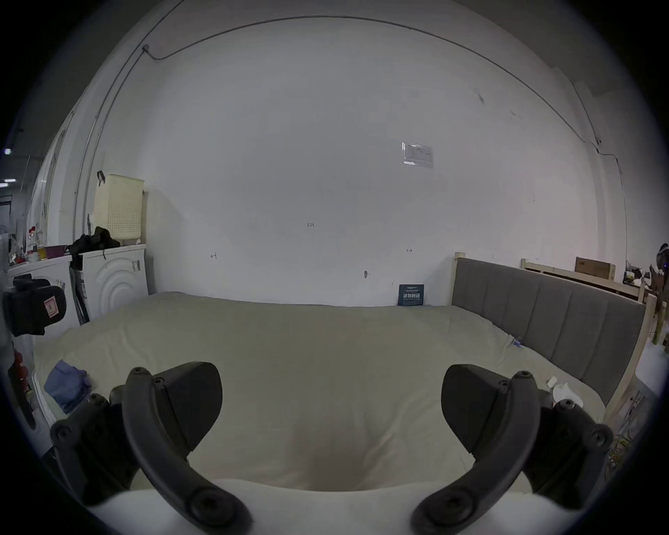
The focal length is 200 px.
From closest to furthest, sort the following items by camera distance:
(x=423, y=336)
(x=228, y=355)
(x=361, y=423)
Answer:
(x=361, y=423) < (x=228, y=355) < (x=423, y=336)

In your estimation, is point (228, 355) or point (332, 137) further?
point (332, 137)

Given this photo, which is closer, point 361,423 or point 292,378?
point 361,423

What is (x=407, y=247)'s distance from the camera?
1.184 metres

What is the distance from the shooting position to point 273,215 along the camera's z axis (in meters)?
1.126

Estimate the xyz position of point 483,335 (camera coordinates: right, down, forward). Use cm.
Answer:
(62.0, 28.0, 64.2)

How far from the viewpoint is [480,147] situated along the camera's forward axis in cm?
108.2

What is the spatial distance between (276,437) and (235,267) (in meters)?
1.071

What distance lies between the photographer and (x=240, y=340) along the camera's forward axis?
663 mm

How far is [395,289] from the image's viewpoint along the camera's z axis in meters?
1.217

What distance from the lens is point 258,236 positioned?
114.1 centimetres

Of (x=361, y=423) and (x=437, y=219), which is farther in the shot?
(x=437, y=219)

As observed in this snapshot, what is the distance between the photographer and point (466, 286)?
0.990 m

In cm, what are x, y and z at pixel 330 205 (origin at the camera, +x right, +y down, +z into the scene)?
(-2.3, -36.9, 113.1)

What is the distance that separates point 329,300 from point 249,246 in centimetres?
60.0

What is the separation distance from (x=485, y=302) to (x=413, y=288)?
19.09 inches

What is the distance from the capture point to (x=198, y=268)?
115.5 centimetres

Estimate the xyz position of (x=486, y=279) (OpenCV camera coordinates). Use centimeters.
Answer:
(77.3, 5.7, 82.0)

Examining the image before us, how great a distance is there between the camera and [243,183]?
1.087 m

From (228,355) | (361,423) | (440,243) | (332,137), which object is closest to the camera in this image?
(361,423)

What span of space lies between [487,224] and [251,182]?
1.674 metres

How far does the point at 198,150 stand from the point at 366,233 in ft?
4.361

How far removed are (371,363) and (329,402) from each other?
0.211 meters
